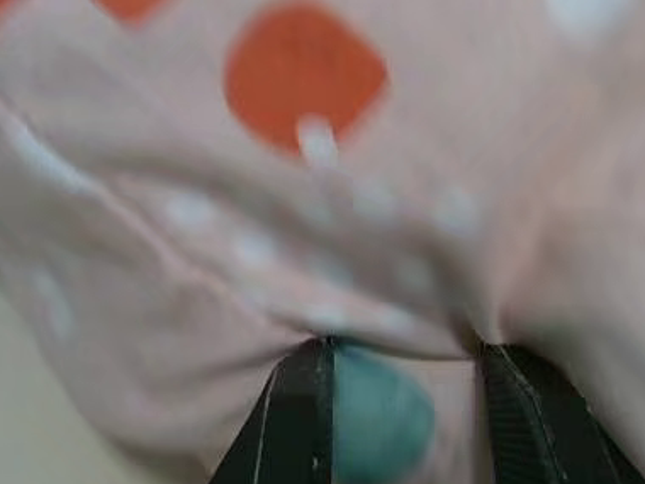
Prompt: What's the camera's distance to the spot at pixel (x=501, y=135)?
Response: Roughly 89 mm

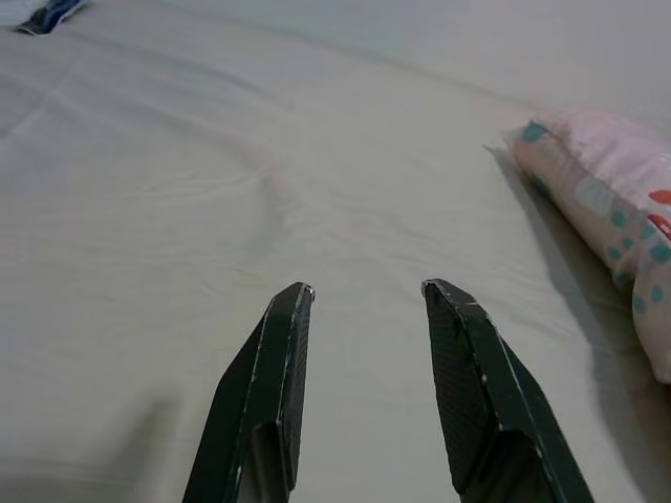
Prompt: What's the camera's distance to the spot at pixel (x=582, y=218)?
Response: Roughly 403 mm

